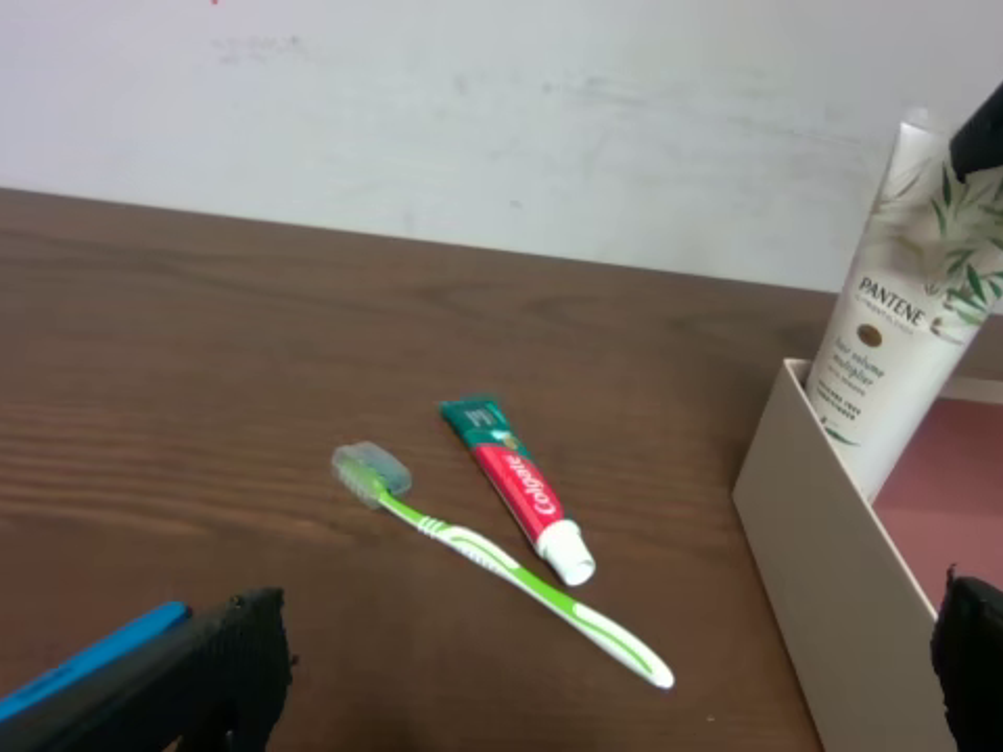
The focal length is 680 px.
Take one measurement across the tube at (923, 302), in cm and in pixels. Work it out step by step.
Real size ≈ 5.6 cm
Endpoints: (855, 258), (974, 335)
Apparent size = √((974 - 855)² + (335 - 258)²) = 142 px
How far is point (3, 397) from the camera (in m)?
0.340
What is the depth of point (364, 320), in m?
0.465
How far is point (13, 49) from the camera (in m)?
0.486
